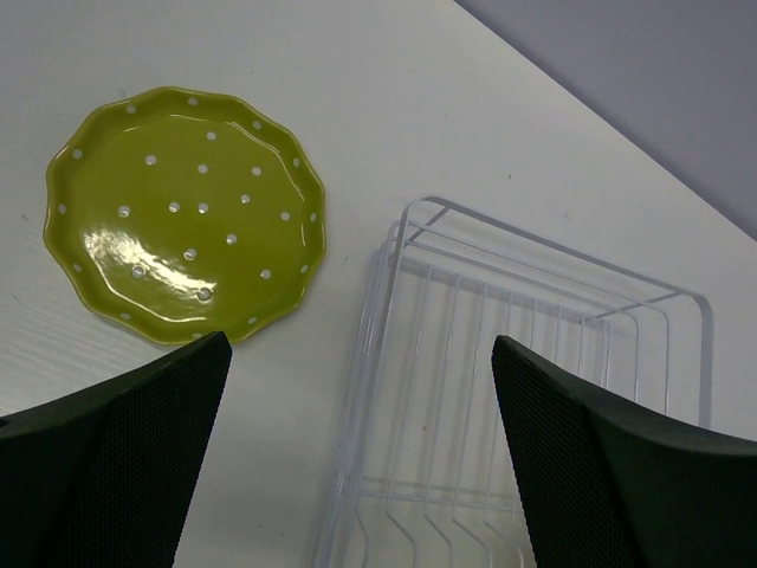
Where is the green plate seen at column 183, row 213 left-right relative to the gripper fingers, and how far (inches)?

Close to 5.6in to the left.

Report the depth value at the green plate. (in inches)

Roughly 13.7in from the viewpoint.

